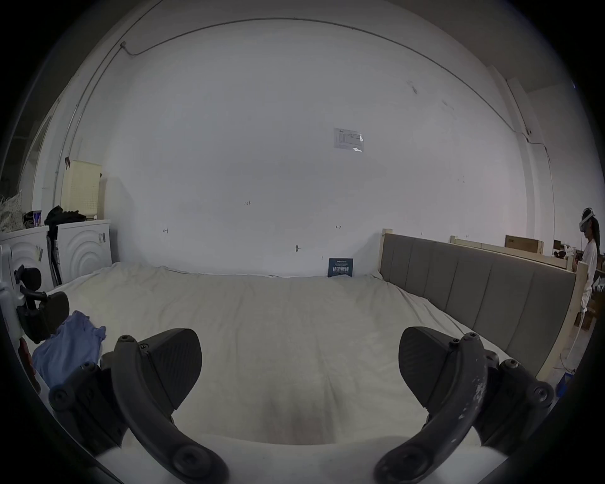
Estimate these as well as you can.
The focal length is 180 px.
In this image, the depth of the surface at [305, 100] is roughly 1063 millimetres.
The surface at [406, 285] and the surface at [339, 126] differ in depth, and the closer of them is the surface at [406, 285].
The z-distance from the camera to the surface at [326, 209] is 1184 millimetres.
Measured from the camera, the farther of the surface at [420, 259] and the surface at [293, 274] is the surface at [293, 274].
